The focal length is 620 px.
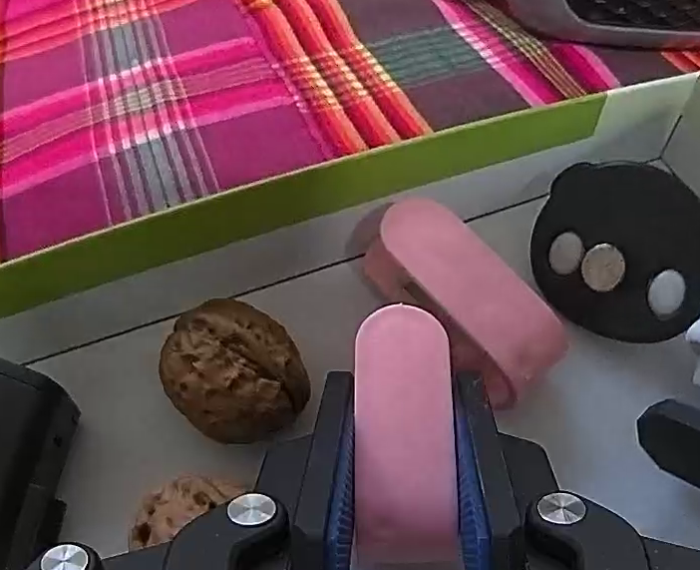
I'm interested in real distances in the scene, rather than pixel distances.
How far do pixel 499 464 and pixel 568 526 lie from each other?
1.6 cm

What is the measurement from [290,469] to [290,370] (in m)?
0.03

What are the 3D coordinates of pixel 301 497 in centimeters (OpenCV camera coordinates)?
(-0.7, 3.0, 8.4)

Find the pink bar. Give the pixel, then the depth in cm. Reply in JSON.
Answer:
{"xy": [404, 434], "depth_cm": 10.4}

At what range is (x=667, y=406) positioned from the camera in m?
0.11

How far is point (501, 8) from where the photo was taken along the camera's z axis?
218 millimetres

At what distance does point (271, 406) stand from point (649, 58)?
189mm

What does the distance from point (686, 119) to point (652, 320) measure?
0.07 meters

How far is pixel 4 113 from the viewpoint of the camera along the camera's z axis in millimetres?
184

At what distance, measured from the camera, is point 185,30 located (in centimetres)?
20.8

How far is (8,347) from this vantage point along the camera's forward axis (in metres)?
0.13

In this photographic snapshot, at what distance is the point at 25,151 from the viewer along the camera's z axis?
0.567ft

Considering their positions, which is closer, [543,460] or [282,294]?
[543,460]

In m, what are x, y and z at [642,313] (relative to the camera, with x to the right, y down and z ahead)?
(0.064, 0.007, 0.125)

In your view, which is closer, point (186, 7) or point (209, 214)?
point (209, 214)

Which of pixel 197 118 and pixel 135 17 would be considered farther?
pixel 135 17

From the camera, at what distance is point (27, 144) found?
174 mm

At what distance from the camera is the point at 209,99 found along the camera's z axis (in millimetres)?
185

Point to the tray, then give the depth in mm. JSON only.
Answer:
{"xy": [224, 210], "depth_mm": 121}
